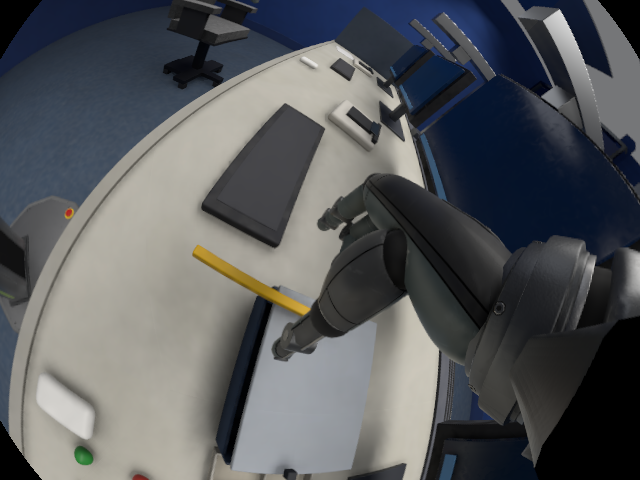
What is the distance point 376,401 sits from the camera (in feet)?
1.18

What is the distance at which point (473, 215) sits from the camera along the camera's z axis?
1.276ft

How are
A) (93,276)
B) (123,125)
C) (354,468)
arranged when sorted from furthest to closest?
(123,125) → (354,468) → (93,276)

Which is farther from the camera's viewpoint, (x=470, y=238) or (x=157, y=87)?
(x=157, y=87)

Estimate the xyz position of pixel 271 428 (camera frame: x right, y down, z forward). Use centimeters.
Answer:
(-5.2, 20.3, 17.4)

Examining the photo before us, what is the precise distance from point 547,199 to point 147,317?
66.0cm

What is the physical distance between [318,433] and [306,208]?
1.327 feet

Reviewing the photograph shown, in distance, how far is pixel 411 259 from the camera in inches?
3.00

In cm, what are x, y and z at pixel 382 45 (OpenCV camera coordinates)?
(66.7, -207.7, 165.1)

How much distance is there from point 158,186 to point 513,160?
69.8 centimetres

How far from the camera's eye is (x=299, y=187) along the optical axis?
44.8 cm

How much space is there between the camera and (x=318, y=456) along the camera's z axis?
17.8cm

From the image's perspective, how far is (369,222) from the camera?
0.17 metres

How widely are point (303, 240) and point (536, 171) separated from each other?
50.0 cm

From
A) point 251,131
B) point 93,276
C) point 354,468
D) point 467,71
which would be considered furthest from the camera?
point 467,71

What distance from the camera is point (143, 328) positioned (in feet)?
0.70

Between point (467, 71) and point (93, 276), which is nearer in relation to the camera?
point (93, 276)

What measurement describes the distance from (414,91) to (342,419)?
52.33 inches

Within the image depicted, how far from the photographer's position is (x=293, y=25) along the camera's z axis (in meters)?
2.52

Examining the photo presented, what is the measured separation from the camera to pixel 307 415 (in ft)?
0.66

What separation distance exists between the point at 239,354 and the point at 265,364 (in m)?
0.09

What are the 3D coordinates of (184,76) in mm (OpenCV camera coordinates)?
(-1128, -1361, 1239)

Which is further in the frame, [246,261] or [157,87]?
[157,87]
